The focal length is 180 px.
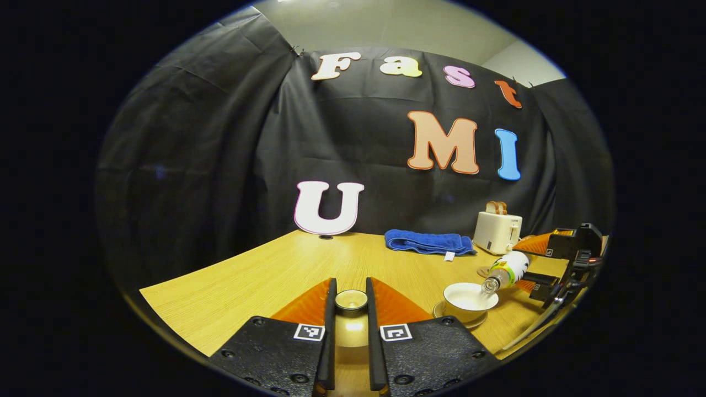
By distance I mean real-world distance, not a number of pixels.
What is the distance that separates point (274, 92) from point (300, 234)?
86.9cm

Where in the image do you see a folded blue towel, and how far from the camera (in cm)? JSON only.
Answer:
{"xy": [429, 242], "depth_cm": 59.9}

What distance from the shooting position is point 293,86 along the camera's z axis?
32.26 inches

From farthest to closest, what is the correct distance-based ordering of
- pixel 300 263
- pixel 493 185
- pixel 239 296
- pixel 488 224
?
pixel 493 185 > pixel 488 224 > pixel 300 263 > pixel 239 296

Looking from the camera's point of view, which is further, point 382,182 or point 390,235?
point 382,182

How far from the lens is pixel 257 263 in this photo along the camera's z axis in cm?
32.9

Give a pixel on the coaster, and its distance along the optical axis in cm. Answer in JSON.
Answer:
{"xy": [484, 272], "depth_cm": 34.8}

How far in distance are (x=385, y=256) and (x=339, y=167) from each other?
1.810 feet

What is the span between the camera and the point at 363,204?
865 millimetres

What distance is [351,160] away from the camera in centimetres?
86.0

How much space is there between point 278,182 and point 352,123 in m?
0.496

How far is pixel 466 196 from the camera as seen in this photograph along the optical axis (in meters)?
0.739

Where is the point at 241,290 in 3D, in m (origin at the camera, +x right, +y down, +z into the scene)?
(-0.182, 0.163, 0.208)

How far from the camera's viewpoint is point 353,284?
0.316m

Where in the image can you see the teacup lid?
(351, 299)

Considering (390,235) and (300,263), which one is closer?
(300,263)

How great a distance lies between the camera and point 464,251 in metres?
0.522

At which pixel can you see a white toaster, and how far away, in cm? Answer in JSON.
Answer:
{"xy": [498, 232], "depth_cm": 48.7}

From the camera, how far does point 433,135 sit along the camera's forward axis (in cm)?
71.1

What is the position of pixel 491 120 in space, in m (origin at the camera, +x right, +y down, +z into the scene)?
(0.753, -0.503, 0.645)

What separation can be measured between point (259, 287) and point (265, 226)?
60.0cm
